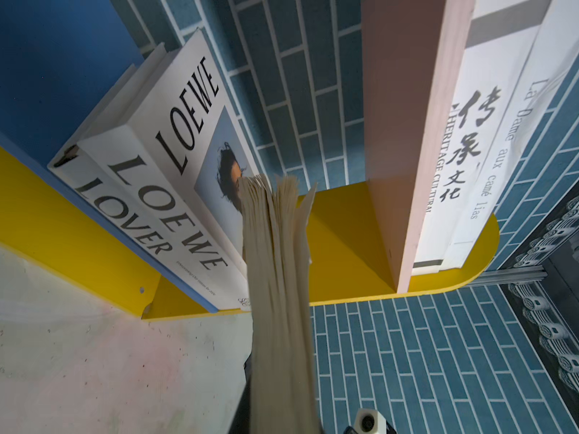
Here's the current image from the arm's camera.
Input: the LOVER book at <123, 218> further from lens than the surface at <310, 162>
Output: no
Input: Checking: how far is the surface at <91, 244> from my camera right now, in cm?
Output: The surface at <91, 244> sits about 31.7cm away.
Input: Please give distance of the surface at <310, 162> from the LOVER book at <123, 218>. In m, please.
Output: Straight line: 0.372m.
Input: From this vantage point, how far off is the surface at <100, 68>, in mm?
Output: 236mm or so.
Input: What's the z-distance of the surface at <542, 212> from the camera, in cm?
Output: Roughly 62.3cm.
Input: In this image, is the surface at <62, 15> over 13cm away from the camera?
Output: yes
